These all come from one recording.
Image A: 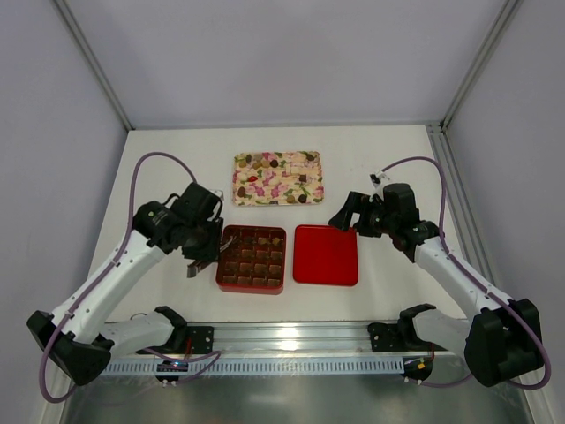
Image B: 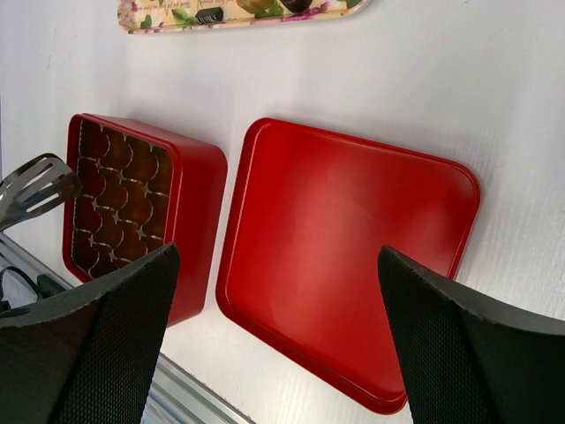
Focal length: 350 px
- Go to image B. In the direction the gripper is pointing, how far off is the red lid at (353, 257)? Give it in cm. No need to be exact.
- Approx. 6 cm.
